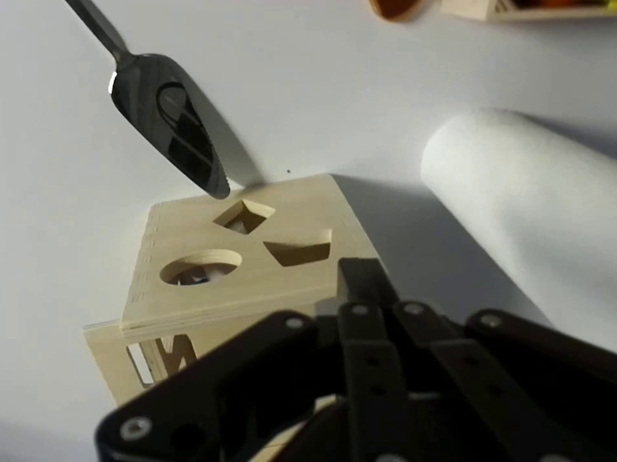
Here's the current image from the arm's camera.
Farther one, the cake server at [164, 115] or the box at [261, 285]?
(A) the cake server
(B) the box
(A)
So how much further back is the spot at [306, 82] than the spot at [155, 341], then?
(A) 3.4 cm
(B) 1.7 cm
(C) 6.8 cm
(C)
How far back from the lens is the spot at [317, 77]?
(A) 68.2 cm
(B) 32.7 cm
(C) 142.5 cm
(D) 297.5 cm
(B)
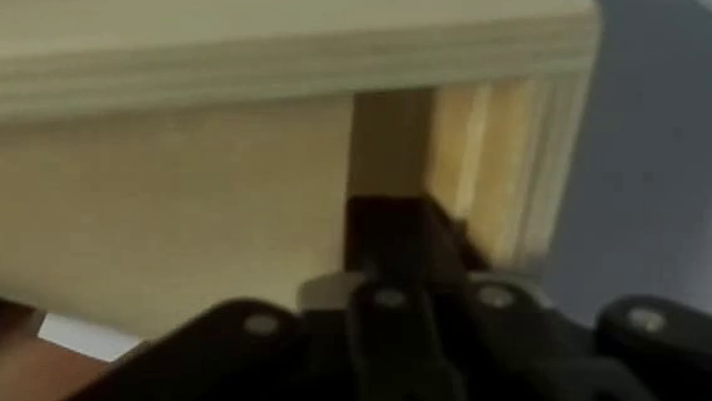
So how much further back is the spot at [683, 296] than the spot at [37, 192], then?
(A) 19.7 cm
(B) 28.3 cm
(B)
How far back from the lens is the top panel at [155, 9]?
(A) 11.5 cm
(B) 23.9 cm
(A)
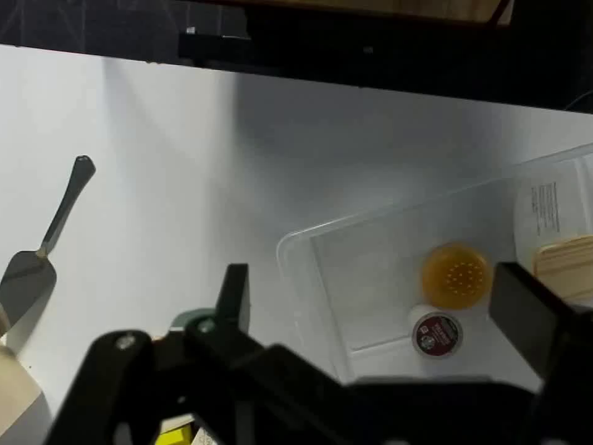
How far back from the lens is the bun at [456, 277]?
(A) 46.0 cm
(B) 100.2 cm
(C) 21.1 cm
(A)
